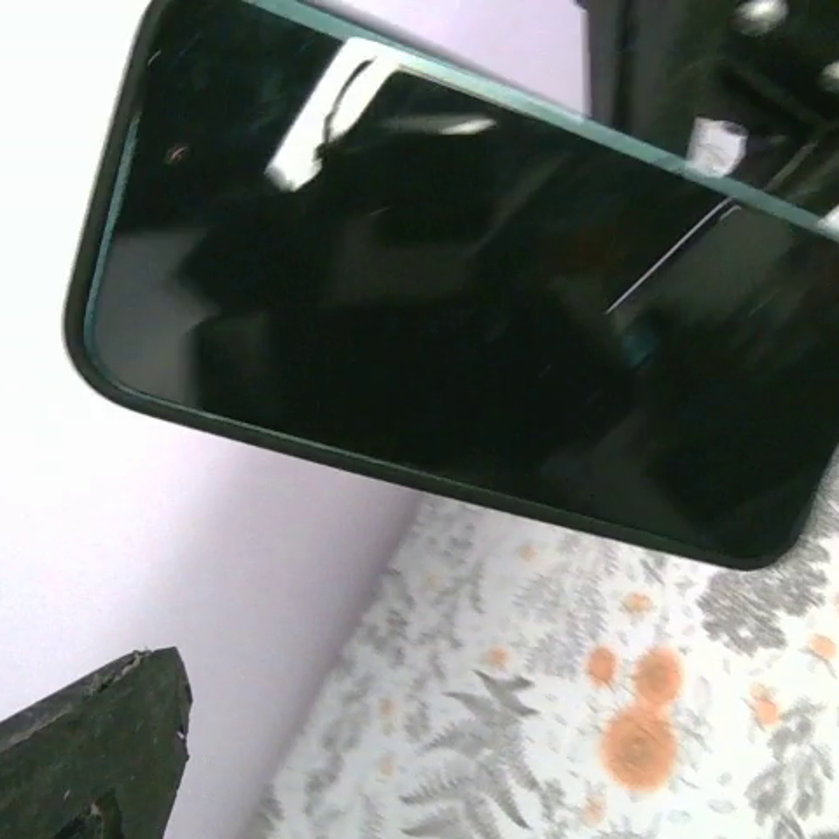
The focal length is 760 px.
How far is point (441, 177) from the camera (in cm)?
12.7
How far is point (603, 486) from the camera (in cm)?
14.9
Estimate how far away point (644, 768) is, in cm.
43.3
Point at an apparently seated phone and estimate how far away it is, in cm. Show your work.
Position in the image: (418, 287)
Opposite edges: (427, 490), (542, 101)
Size in the image = √((542 - 427)² + (490 - 101)²) = 406 px
Actual size ≈ 7.2 cm
Distance from the camera = focal length × actual size / size in the image = 760 × 7.2 / 406 = 13.5 cm
